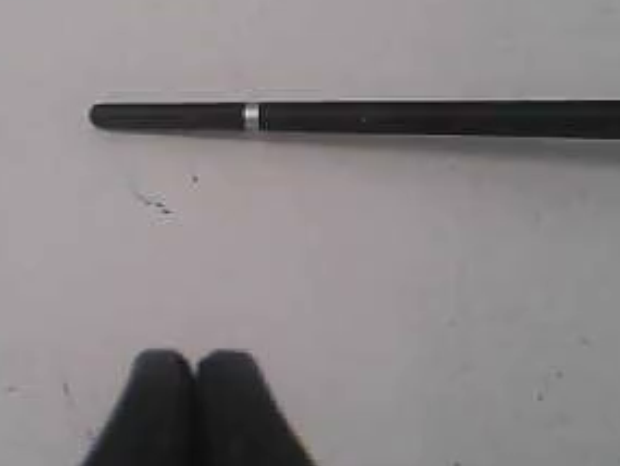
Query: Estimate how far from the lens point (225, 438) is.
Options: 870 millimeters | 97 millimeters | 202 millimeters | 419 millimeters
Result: 97 millimeters
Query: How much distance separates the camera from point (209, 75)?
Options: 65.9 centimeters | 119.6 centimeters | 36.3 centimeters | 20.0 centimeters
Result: 36.3 centimeters
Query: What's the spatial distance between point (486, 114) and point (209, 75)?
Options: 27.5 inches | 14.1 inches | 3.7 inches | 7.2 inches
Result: 3.7 inches
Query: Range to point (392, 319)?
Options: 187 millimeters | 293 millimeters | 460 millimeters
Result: 293 millimeters
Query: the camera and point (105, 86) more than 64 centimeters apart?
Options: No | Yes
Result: No
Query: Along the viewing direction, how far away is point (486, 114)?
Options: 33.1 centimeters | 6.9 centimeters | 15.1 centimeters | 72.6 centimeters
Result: 33.1 centimeters
